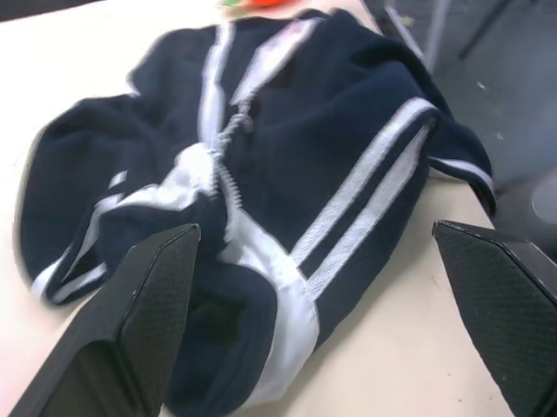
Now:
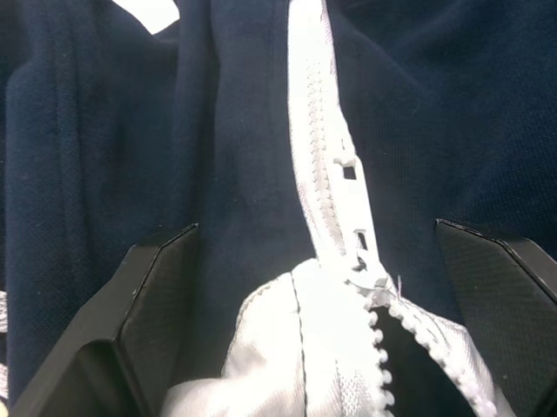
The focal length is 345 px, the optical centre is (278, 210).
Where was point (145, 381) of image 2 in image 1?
on the gripper
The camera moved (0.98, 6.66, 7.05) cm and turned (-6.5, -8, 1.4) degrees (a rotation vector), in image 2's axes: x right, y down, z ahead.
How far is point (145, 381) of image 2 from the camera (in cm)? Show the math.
Match in image 1: it moves with the camera, so can't triangulate
Depth by eye ≈ 6.4 cm
